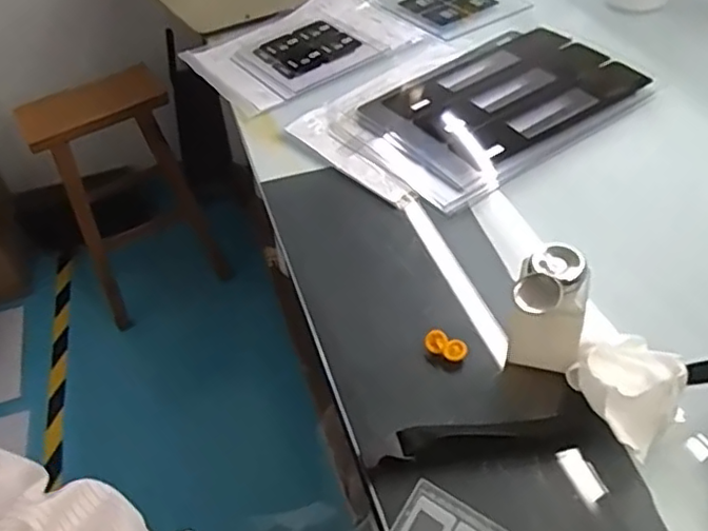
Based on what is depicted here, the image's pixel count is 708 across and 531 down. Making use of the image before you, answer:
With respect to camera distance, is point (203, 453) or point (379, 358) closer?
point (379, 358)

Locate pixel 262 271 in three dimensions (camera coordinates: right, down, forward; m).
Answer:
(-0.267, 0.017, 1.859)

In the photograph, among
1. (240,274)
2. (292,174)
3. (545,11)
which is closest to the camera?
(292,174)

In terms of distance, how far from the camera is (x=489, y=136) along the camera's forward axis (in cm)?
78.7

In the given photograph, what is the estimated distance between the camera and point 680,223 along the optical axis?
2.764 feet

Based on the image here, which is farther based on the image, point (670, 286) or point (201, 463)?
point (201, 463)

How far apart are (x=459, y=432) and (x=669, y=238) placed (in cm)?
48.8

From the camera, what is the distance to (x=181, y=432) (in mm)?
2019

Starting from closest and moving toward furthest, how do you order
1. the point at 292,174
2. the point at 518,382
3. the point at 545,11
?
the point at 518,382 → the point at 292,174 → the point at 545,11

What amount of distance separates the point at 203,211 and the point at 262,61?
0.779 meters

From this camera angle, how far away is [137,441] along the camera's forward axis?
201.1 centimetres

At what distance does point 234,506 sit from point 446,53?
159.1 centimetres

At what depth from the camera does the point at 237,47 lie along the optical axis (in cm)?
103.2

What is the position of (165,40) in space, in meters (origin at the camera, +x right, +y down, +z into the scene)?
(-0.514, -0.615, 1.719)

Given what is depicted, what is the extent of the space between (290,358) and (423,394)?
1.444 m

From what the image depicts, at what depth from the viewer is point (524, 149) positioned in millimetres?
769

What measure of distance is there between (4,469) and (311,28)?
0.858m

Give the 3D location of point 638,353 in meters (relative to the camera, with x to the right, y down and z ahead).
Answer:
(0.218, 0.068, 0.511)

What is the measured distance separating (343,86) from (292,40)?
0.199 metres

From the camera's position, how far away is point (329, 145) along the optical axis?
814 millimetres

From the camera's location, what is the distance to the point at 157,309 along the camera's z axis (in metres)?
1.884

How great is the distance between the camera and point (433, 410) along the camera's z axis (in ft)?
1.825

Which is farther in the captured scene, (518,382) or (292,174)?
(292,174)
